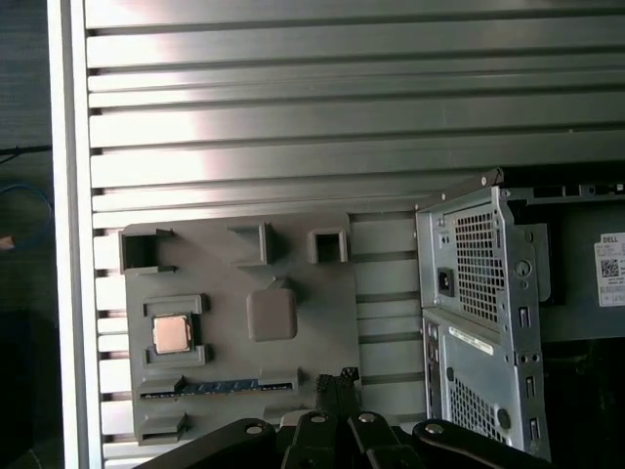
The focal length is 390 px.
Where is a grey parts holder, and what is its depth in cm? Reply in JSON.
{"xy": [191, 324], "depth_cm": 35.8}
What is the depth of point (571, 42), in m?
0.391
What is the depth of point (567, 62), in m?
0.391
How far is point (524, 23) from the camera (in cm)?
39.1
